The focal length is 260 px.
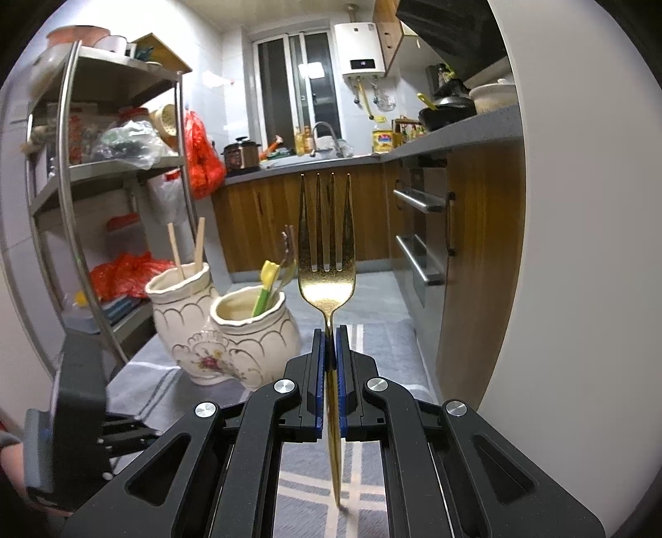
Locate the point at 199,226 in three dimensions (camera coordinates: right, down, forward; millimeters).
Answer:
(-158, -56, 271)

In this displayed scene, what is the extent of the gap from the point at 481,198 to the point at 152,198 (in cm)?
121.7

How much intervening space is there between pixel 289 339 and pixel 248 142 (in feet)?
5.867

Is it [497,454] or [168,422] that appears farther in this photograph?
[168,422]

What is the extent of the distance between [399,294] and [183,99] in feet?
6.201

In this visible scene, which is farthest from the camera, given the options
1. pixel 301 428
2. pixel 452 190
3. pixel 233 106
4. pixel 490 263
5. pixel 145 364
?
pixel 233 106

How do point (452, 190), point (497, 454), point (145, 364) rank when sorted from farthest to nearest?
point (452, 190) > point (145, 364) > point (497, 454)

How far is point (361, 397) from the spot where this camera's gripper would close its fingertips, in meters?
0.054

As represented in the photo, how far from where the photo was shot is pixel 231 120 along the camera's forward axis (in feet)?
5.758

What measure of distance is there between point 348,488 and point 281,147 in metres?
2.374

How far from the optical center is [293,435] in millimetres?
66

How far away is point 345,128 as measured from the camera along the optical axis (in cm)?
189.8

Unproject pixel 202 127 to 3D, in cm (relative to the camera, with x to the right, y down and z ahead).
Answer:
(-80.8, -91.1, 124.8)

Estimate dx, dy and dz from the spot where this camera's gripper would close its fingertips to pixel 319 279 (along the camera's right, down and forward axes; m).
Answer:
(-0.008, -0.033, 0.006)

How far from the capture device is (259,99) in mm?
1903

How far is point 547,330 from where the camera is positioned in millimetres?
118

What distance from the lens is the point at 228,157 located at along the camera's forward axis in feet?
5.221

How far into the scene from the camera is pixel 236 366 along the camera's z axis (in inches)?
9.00

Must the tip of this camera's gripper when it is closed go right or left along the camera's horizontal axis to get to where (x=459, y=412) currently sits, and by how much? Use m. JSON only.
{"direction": "right", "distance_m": 0.037}

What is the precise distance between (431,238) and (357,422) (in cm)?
73.0

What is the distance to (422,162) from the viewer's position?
2.325ft

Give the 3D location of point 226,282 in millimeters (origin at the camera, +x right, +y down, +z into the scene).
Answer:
(-794, 71, 1805)

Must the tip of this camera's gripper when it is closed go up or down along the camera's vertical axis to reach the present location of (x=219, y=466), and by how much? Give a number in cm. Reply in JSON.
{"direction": "down", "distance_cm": 1.9}

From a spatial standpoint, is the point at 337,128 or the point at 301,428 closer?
the point at 301,428

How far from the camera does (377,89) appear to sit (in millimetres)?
1692

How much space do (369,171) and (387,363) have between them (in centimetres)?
144.0

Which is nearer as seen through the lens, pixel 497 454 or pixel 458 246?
pixel 497 454
